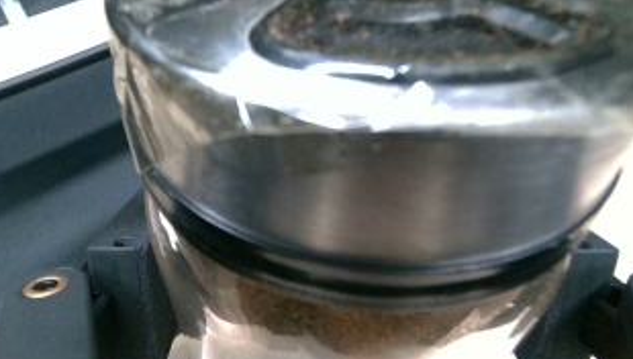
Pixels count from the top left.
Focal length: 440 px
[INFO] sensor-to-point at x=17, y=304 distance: 62 mm
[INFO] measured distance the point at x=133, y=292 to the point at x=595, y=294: 78 mm
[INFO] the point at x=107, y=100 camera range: 237 mm
